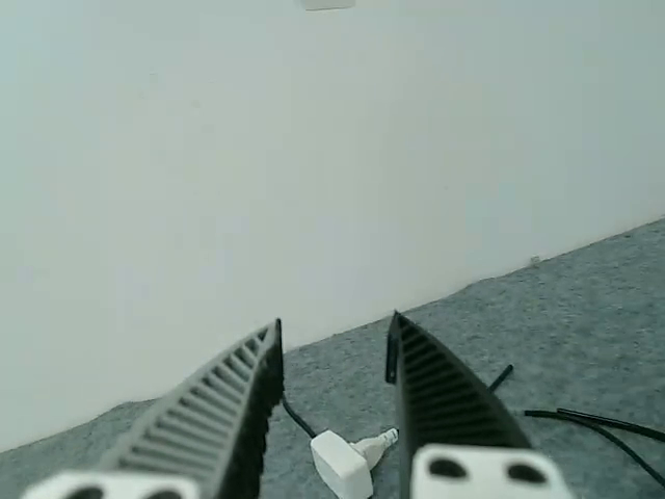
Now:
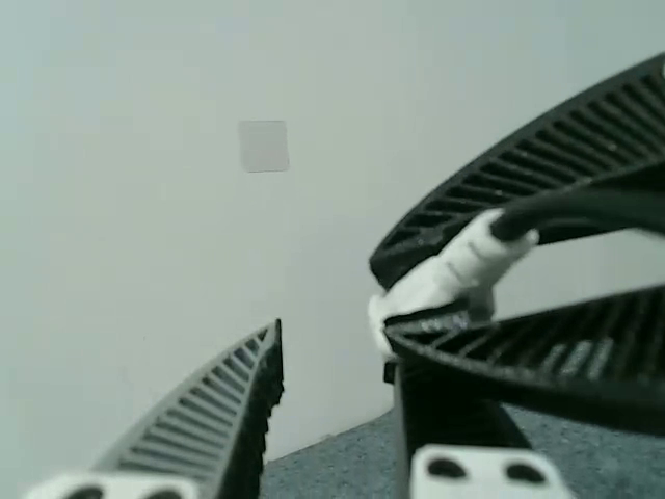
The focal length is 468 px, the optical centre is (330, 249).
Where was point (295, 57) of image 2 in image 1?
out of view
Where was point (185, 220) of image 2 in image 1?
[245, 66]
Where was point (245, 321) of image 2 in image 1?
[315, 184]
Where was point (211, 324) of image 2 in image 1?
[278, 186]
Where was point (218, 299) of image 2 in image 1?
[285, 159]
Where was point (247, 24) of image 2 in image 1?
out of view
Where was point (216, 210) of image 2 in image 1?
[279, 53]
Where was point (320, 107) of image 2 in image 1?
out of view
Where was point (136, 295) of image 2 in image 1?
[198, 152]
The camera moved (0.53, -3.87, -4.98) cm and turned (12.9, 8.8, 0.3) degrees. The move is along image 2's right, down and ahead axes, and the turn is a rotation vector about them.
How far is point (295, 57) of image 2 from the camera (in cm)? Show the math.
Same point in image 1: out of view, so can't triangulate
Estimated depth ≈ 53.8 cm
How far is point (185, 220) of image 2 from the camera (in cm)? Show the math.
Same point in image 1: (245, 66)
Lens distortion: small
With the camera's turn undone = (245, 66) rotated by (-12.9, -8.8, -0.3) degrees = (175, 175)
Parallax in y = 175 - 220 = -45 px
Pixels from centre = 175 - 249 = -74 px
Depth = (focal length · move down - pixels from centre · move ahead) / parallax = (468 · (-3.87) - (-74) · (-4.98)) / (-45) = (-1811.16 - 368.52) / (-45) = -2179.68 / (-45) = 48.4 cm
